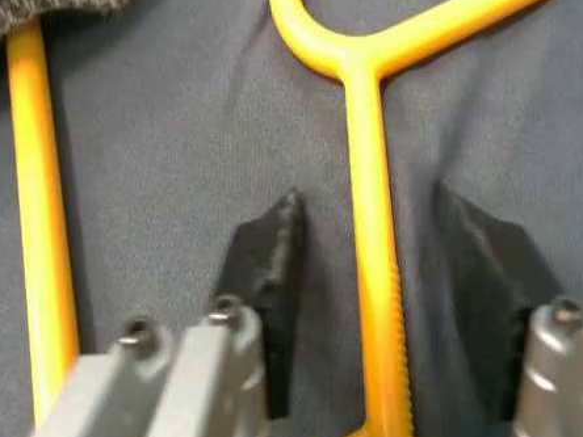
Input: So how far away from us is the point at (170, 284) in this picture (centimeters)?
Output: 14.0
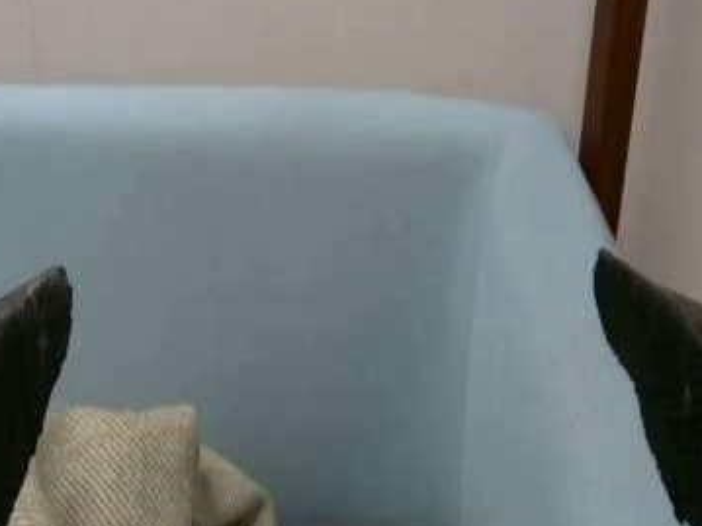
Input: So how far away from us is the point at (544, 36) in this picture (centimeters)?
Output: 81.2
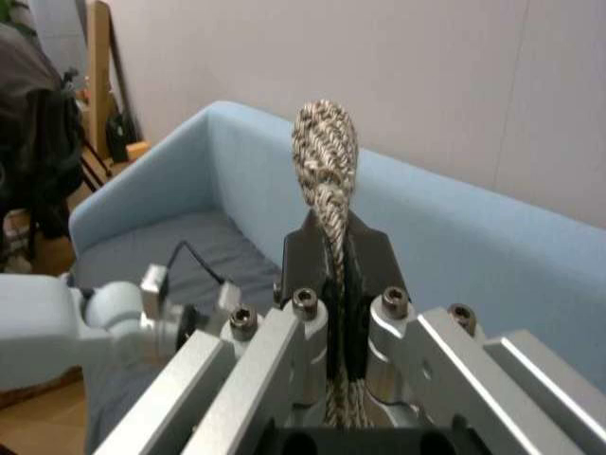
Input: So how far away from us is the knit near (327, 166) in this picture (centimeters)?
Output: 12.5
